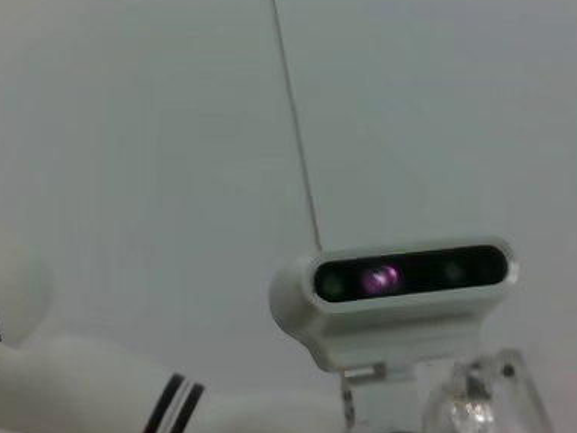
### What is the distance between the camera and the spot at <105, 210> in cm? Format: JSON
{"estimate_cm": 74.9}

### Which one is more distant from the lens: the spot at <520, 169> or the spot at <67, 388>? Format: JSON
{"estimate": "spot at <520, 169>"}

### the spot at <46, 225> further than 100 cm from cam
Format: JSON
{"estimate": false}

